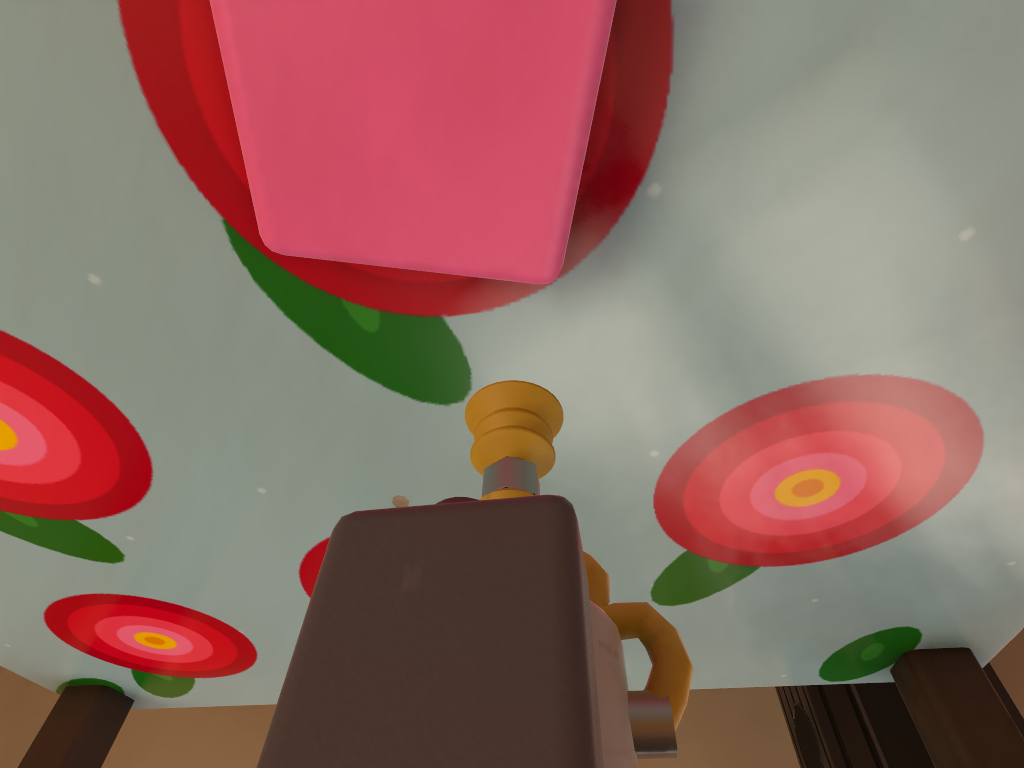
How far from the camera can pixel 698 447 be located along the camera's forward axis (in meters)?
0.296

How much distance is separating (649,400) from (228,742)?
5.332ft

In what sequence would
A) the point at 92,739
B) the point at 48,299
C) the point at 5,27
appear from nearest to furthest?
the point at 5,27 < the point at 48,299 < the point at 92,739

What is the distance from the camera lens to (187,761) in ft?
4.418

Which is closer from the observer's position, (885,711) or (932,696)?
(932,696)

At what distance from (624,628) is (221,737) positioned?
1.731 m

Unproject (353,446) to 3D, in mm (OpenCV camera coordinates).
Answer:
(-90, 35, 303)

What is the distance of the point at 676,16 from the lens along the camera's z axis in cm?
16.5

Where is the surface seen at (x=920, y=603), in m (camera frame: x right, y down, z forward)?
(0.312, 0.168, 0.407)

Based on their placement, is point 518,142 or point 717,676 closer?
point 518,142

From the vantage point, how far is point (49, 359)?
26.5 cm

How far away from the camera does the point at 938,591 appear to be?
39.5 cm

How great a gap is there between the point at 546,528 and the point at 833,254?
212 millimetres

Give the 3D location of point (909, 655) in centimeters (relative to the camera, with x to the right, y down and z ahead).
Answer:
(34.4, 23.5, 46.2)

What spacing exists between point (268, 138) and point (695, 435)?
0.783 ft

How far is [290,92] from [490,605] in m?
0.158

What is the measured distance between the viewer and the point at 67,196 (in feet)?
0.684

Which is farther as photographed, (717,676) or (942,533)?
(717,676)

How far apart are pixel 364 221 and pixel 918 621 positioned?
1.678ft

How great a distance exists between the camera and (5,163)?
20.0cm

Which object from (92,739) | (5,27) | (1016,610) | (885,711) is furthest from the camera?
(885,711)

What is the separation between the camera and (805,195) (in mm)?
201

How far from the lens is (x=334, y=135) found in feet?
0.532
